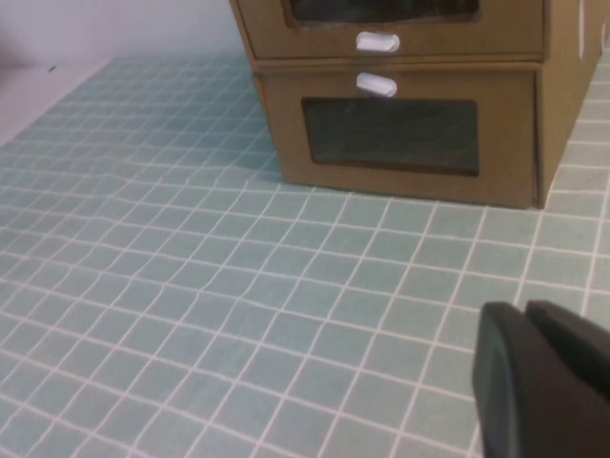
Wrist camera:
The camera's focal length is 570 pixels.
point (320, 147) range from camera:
0.624m
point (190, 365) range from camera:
0.506m
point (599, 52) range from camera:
0.705m
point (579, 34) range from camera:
0.554m
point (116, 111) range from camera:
1.009m
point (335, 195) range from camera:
0.646m
